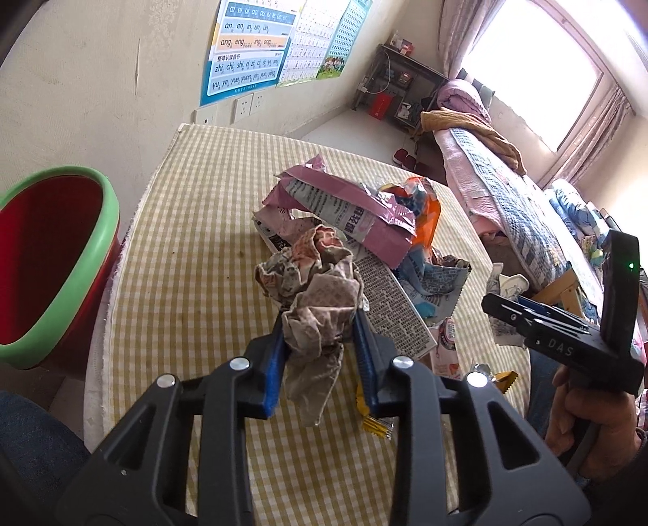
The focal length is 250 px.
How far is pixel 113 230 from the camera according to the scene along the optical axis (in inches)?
6.34

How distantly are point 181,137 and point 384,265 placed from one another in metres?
0.340

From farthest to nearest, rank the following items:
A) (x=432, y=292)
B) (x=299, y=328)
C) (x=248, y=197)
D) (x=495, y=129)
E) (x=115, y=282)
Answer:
(x=495, y=129), (x=248, y=197), (x=432, y=292), (x=115, y=282), (x=299, y=328)

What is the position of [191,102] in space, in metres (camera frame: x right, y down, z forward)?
(-0.314, -0.363, 0.458)

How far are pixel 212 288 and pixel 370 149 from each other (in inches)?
64.40

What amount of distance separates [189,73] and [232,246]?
471mm

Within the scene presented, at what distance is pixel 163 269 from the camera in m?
0.187

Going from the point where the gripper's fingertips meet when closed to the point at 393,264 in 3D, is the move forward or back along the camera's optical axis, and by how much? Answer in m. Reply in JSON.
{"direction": "forward", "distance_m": 0.059}

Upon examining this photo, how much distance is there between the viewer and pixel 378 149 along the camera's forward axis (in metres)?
1.626

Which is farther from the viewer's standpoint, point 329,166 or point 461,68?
point 461,68

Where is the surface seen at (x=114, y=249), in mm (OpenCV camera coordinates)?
(-184, -4, 164)

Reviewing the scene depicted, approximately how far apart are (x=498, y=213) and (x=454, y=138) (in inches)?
30.06

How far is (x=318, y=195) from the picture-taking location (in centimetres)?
19.4

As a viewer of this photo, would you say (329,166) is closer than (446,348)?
No

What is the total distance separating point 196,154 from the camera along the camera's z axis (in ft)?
0.946

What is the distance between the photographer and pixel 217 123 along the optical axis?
60.5 centimetres

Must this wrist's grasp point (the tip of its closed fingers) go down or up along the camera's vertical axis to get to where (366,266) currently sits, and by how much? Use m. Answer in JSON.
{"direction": "up", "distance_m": 0.026}

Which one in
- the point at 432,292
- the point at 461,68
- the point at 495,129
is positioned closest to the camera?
the point at 432,292

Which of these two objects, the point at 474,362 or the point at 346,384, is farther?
the point at 474,362

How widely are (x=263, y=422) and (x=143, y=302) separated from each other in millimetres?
132

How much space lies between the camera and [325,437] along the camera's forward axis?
0.150m

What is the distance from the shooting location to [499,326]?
0.575 ft

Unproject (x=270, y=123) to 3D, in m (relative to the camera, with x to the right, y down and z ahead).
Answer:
(-0.214, -0.538, 0.915)

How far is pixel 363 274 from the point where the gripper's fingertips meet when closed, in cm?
6.5

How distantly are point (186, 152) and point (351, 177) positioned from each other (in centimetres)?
24.8

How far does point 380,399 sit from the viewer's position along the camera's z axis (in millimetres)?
64

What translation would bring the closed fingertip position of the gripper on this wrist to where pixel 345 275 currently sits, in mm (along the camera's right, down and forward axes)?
(11, -24, -11)
